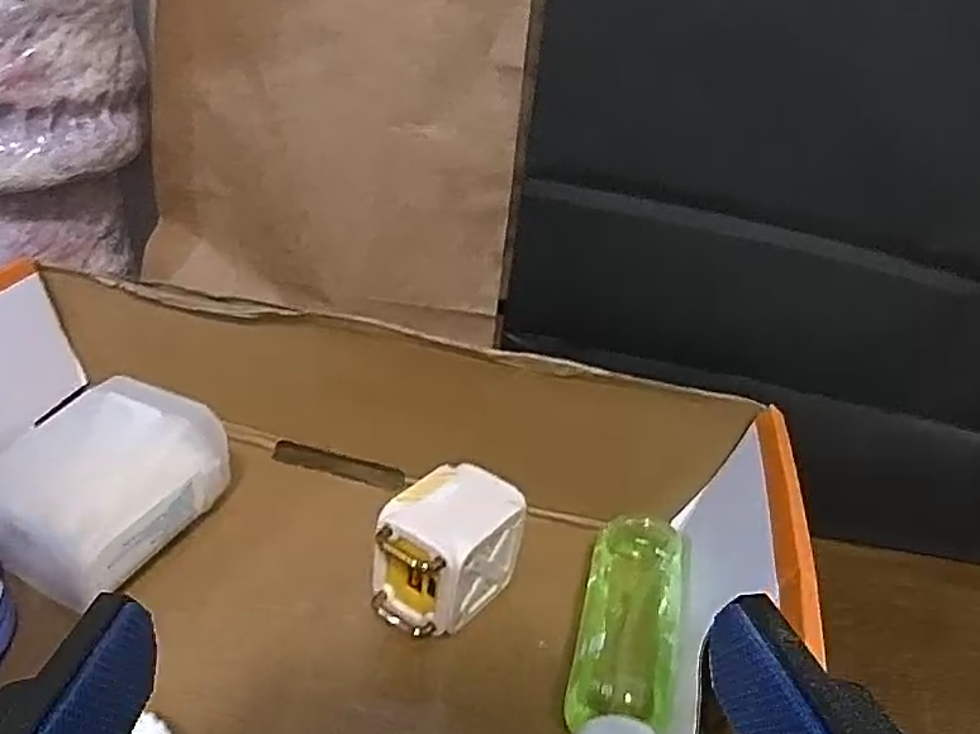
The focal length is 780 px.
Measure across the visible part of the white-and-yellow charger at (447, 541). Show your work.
Actual span ≈ 5.8 cm
Opposite edges: (433, 636), (459, 463)
Apparent span = √((459 − 433)² + (636 − 463)²) = 175 px
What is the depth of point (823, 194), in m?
0.25
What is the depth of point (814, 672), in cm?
8.5
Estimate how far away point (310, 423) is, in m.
0.32
